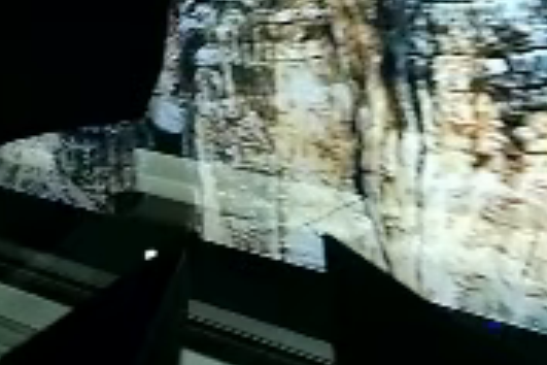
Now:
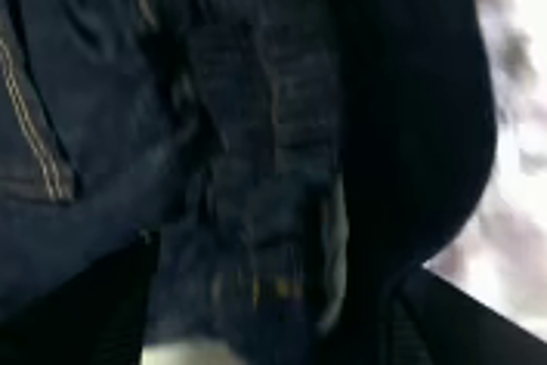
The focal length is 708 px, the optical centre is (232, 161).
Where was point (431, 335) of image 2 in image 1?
on the gripper
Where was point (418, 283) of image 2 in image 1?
on the gripper
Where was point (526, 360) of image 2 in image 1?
on the gripper
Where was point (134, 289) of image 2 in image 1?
on the gripper
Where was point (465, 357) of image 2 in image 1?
on the gripper
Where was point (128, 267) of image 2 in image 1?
on the gripper
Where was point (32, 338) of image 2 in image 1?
on the gripper
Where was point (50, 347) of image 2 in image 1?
on the gripper
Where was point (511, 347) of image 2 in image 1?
on the gripper
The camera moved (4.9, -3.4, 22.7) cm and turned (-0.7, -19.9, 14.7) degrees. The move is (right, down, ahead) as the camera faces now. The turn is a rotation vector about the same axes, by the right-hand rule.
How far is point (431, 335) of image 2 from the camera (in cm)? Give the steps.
In image 1: it moves with the camera, so can't triangulate
Estimated depth: about 11.8 cm
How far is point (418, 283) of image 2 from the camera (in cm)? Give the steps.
In image 1: it moves with the camera, so can't triangulate
Estimated depth: about 13.4 cm
